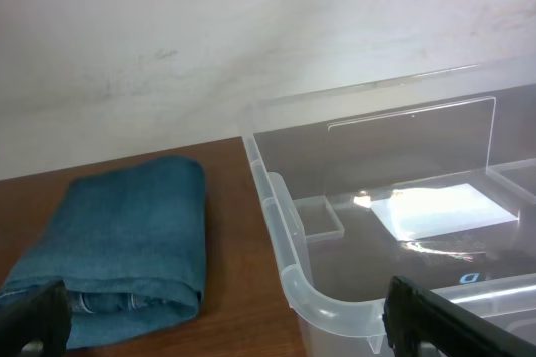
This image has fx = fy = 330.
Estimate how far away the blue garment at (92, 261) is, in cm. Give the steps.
Real span ≈ 19.0 cm
Endpoints: (4, 284), (204, 233)
Span in the image = √((204 - 4)² + (284 - 233)²) = 206 px
Depth = focal length × real span / span in the image = 330 × 19.0 / 206 = 30.4 cm
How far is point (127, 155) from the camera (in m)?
0.633
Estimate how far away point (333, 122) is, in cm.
36.3
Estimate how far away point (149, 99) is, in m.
0.584
